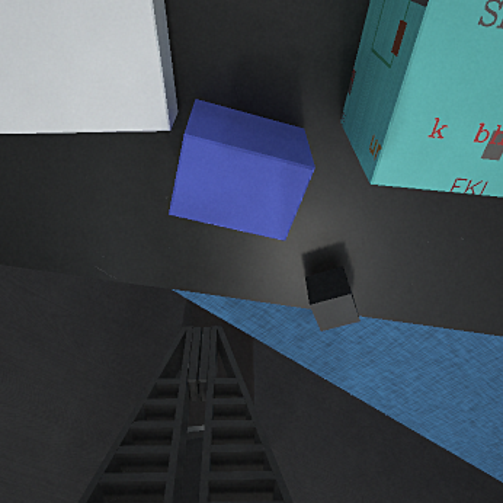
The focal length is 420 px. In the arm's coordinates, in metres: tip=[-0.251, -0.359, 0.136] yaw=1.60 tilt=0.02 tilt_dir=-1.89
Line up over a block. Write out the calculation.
Block: at (242, 170)
Spot straight below the gripper: (220, 183)
Gap right in the image ~ 0.010 m
Gap up in the image ~ 0.007 m
Image right, in the arm's axes = (cos(yaw), sin(yaw)) = (cos(1.60), sin(1.60)) = (-0.029, 1.000)
Image up, in the arm's axes = (-sin(yaw), cos(yaw)) = (-1.000, -0.029)
Move = gap right * image right + gap up * image up = 0.010 * (-0.029, 1.000) + 0.007 * (-1.000, -0.029) = (-0.007, 0.010) m
New position = tip + move = (-0.251, -0.359) + (-0.007, 0.010) = (-0.258, -0.349) m
Length of the move = sqrt((-0.007)**2 + 0.010**2) = 0.012 m
Lined up before the move (within 0.02 m)? 0.012 < 0.02, so yes
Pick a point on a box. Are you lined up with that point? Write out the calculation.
Box: at (42, 6)
Spot straight below the gripper: (220, 183)
Gap right in the image ~ -0.070 m
Gap up in the image ~ 0.067 m
Image right, in the arm's axes = (cos(yaw), sin(yaw)) = (cos(1.60), sin(1.60)) = (-0.029, 1.000)
Image up, in the arm's axes = (-sin(yaw), cos(yaw)) = (-1.000, -0.029)
Move = gap right * image right + gap up * image up = -0.070 * (-0.029, 1.000) + 0.067 * (-1.000, -0.029) = (-0.065, -0.072) m
New position = tip + move = (-0.251, -0.359) + (-0.065, -0.072) = (-0.316, -0.431) m
Length of the move = sqrt((-0.065)**2 + (-0.072)**2) = 0.097 m
Lined up (within 0.02 m)? 0.097 >= 0.02, so no
